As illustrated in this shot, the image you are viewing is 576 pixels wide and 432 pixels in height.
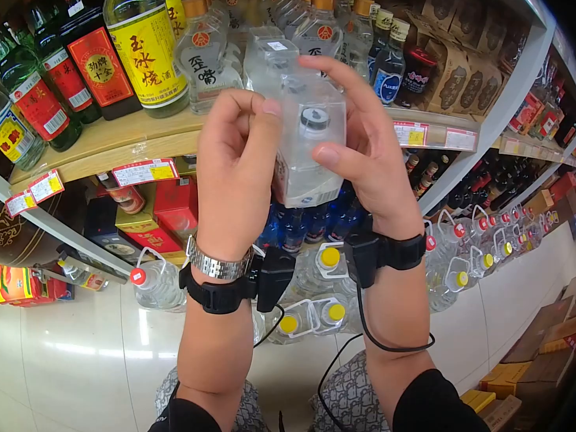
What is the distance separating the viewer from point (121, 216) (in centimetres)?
48.4

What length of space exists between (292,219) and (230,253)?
1.445 ft

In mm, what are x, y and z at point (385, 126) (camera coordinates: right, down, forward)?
(84, -74, 181)

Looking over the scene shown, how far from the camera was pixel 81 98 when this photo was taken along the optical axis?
22.0 cm

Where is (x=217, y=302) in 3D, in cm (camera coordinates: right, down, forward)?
(-5.9, 7.5, 19.3)

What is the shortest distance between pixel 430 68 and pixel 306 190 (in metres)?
0.263

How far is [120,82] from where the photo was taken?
0.221 m

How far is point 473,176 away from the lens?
60.3 centimetres

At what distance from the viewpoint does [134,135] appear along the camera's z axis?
0.813 feet

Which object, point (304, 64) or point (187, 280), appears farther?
point (187, 280)

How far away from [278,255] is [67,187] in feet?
2.276

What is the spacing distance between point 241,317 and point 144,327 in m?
0.708

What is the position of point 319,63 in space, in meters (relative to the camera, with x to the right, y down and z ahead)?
(0.029, -0.115, 0.156)

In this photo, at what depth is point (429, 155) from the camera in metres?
0.730

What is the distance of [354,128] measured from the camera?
0.704 ft

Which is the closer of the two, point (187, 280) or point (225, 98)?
point (225, 98)

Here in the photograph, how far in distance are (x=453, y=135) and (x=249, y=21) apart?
40.5cm

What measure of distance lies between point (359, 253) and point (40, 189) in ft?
1.557

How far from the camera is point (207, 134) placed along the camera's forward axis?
168 millimetres

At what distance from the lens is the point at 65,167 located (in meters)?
0.230
